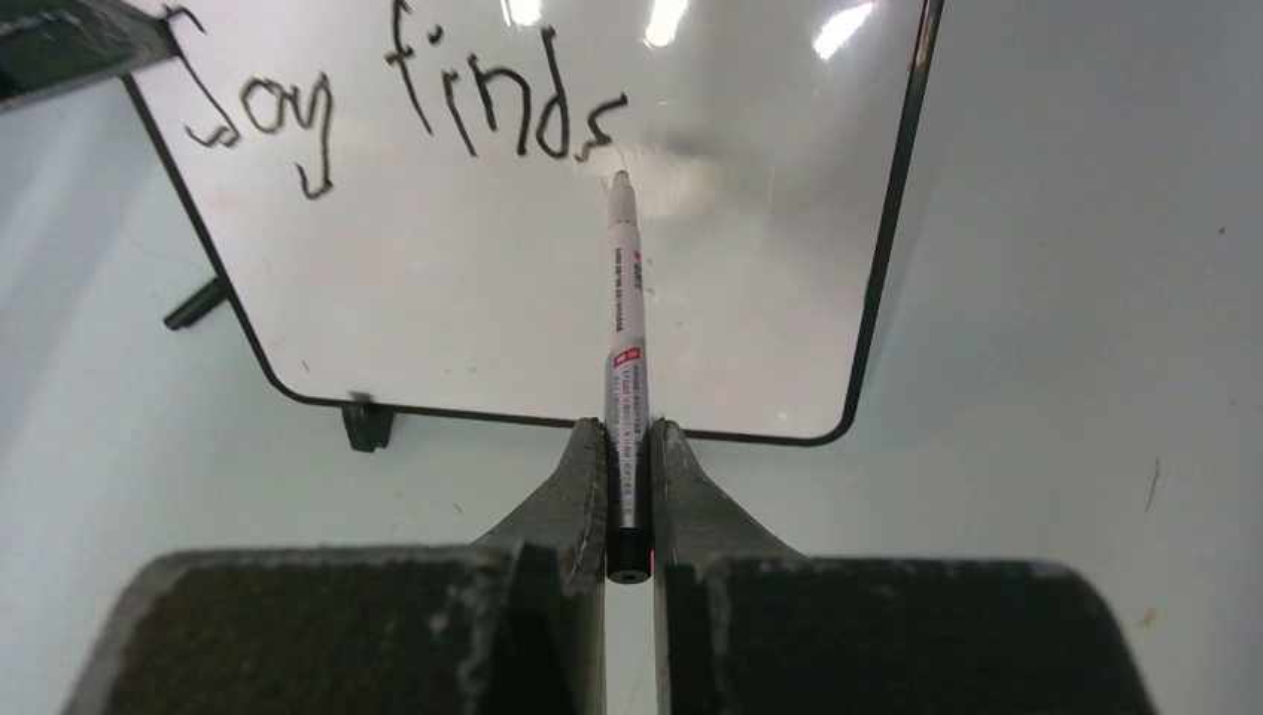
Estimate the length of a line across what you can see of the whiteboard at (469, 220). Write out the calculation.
Physical size ≈ 29.4 cm
Edge pixels: (195, 220), (880, 220)
Size in pixels = 880 − 195 = 685 px
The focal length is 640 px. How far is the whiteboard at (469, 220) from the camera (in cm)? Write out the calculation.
Distance = focal length × physical size ÷ size in pixels = 640 × 29.4 ÷ 685 = 27.5 cm
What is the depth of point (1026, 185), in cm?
33.1
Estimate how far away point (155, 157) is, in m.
0.432
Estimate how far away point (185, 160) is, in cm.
26.9
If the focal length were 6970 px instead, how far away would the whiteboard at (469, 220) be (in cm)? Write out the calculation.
Distance = focal length × physical size ÷ size in pixels = 6970 × 29.4 ÷ 685 = 299.2 cm
